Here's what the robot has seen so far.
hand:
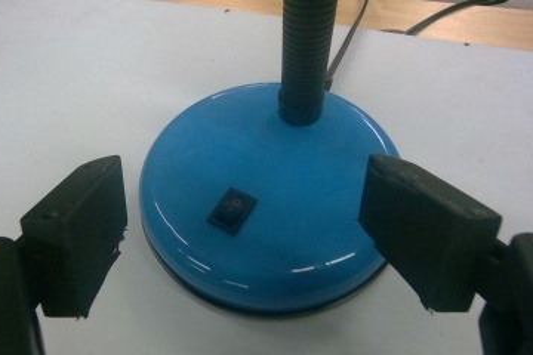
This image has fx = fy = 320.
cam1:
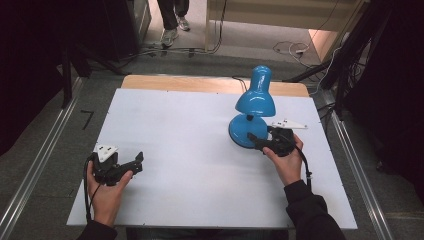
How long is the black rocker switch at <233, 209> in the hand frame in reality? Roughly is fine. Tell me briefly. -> Looks like 2 cm.
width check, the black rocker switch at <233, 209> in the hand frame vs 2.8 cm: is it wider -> No
